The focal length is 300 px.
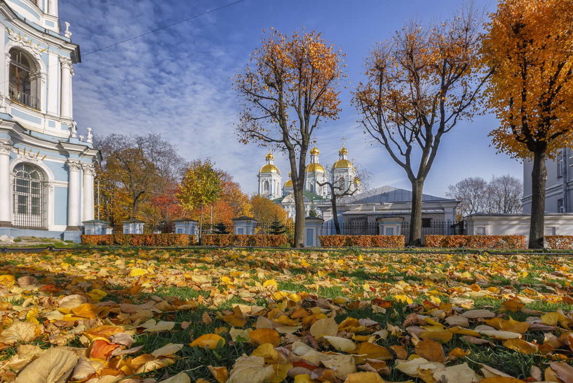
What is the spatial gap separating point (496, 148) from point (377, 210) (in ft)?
43.8

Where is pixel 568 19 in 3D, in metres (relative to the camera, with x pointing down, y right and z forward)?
(-5.75, 9.40, 10.03)

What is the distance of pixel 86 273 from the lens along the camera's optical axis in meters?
3.36

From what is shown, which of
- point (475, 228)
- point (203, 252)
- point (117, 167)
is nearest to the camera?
point (203, 252)

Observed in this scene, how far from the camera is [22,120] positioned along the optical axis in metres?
16.6

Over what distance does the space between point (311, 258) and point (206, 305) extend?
391cm

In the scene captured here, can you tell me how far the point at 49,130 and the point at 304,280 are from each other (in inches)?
828

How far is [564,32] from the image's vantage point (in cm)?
1013

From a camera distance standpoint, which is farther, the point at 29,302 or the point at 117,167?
the point at 117,167

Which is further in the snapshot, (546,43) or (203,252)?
(546,43)

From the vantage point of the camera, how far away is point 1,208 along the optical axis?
1414cm

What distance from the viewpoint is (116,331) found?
1.48 m

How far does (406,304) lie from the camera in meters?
2.17

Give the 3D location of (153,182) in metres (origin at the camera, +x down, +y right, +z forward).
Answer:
(-0.91, -13.33, 30.17)

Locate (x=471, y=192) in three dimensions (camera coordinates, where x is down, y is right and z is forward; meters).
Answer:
(0.22, 28.00, 45.66)

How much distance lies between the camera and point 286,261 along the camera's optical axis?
492 cm

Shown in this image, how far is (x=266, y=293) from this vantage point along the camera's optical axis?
2.44 m

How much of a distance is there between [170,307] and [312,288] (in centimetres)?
133

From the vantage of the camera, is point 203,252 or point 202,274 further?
point 203,252

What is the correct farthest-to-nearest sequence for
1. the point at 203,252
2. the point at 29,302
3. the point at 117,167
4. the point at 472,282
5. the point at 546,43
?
the point at 117,167 → the point at 546,43 → the point at 203,252 → the point at 472,282 → the point at 29,302

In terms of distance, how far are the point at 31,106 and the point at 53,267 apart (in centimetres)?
1984

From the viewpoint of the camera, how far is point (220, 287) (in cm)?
276

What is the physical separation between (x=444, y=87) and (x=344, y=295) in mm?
13539
